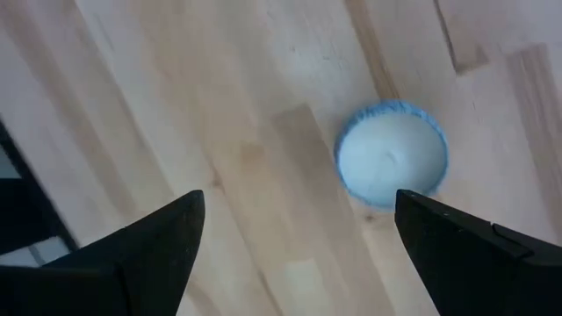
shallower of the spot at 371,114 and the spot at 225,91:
The spot at 371,114.
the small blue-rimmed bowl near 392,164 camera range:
16.2 cm.
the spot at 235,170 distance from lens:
21.9 cm.
